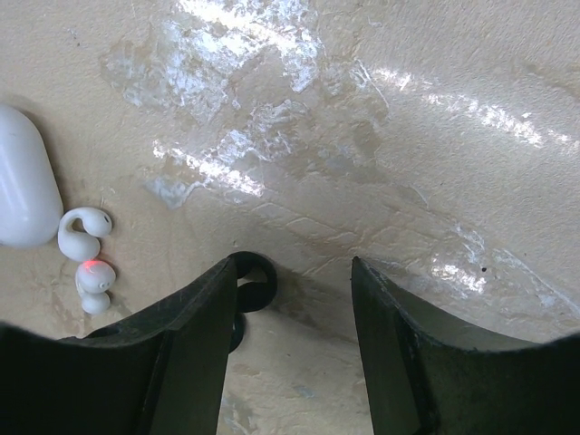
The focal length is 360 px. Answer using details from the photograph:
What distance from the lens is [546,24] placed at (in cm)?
11.7

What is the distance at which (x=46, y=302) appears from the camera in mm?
198

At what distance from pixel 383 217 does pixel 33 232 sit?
0.159 meters

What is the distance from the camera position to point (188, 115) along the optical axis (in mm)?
152

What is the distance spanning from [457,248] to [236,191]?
3.71 inches

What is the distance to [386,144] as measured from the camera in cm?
13.8

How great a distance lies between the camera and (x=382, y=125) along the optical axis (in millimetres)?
136

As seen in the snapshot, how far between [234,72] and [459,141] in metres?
0.092

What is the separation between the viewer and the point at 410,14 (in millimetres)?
125

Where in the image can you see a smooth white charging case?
[20,181]

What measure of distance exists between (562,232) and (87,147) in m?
0.205

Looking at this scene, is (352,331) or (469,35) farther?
(352,331)

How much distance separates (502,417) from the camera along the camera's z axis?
1.79 inches

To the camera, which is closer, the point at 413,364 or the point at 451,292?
the point at 413,364

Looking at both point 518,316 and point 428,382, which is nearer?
point 428,382

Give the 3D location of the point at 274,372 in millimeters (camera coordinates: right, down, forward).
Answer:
(-11, 74, 176)

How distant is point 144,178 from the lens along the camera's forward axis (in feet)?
0.540

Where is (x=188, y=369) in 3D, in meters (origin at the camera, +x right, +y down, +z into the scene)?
(-0.025, 0.033, 0.080)

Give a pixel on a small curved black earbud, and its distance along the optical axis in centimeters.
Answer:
(260, 294), 16.2 centimeters
